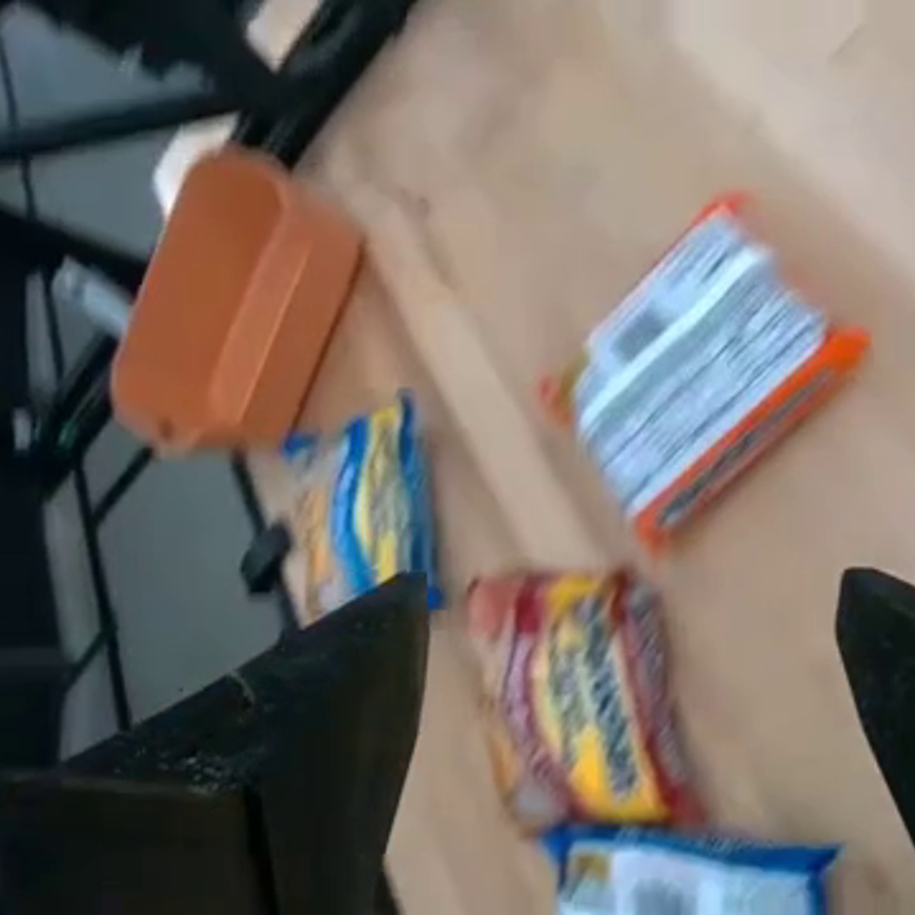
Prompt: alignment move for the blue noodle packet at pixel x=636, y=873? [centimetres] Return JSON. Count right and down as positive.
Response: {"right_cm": 2.6, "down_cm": 23.2}

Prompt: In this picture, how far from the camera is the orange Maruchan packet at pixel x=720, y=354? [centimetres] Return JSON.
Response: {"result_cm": 37.1}

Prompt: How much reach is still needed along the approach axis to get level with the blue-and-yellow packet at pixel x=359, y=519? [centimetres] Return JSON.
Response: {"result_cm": 35.9}

